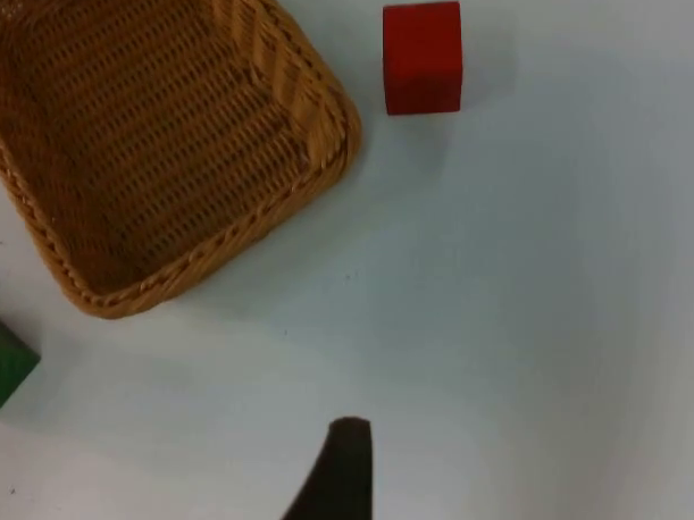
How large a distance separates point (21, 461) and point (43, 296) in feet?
0.344

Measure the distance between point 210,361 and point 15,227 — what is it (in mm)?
171

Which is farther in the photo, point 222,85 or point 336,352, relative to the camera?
point 222,85

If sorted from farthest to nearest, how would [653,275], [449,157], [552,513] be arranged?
[449,157] → [653,275] → [552,513]

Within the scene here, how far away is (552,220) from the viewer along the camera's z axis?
434 millimetres

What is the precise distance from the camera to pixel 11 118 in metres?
0.455

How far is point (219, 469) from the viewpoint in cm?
41.2

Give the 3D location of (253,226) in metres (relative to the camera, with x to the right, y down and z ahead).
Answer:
(-0.052, -0.019, 0.385)

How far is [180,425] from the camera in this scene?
16.65 inches

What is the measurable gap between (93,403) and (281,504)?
13.5 cm

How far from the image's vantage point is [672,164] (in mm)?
436

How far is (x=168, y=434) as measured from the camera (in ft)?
1.385

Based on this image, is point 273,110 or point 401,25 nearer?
point 401,25

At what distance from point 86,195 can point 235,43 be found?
144 millimetres

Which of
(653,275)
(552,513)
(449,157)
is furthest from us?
(449,157)

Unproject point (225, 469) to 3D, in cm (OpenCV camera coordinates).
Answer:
(-7.2, 12.5, 41.1)

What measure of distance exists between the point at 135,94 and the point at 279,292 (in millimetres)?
176

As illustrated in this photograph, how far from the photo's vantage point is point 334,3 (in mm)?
502

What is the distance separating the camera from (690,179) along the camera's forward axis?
431mm

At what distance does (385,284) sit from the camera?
17.10 inches

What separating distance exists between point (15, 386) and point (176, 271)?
149mm

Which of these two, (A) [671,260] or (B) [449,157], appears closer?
(A) [671,260]

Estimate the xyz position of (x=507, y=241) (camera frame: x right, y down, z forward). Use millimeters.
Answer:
(100, -12, 433)
